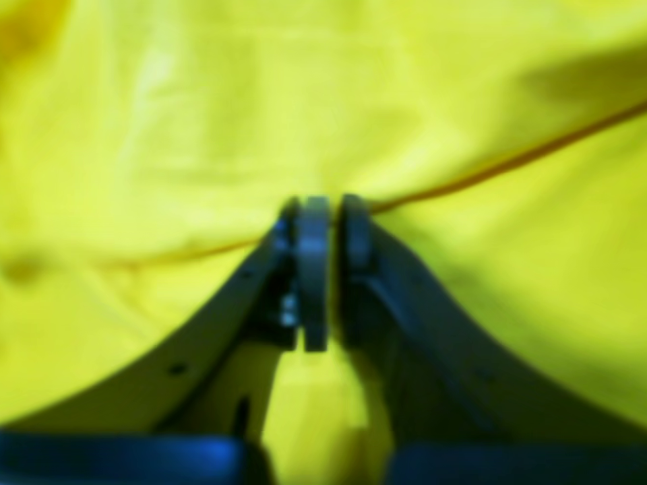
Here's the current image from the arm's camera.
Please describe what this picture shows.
A blurry close-up shows a dark two-fingered gripper in front of bright yellow material that looks like cloth.
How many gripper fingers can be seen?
There are two gripper fingers.
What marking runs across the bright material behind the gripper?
A thin brownish-orange line, like a fold or seam, runs across it.
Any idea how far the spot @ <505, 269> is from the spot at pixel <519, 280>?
0.6 centimetres
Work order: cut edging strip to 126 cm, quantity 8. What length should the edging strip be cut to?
The edging strip should be cut to 126 cm.
